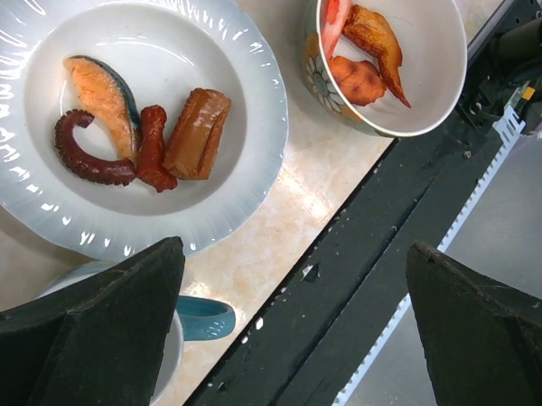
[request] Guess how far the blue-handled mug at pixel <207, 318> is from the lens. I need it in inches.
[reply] Around 9.4 in
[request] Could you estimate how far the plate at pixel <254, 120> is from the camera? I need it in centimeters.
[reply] Around 30.1 cm
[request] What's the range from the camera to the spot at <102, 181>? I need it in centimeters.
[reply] Around 27.4 cm
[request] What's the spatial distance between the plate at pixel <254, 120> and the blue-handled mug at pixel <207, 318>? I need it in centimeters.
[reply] Around 14.9 cm
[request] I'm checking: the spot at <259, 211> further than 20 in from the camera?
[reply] Nope
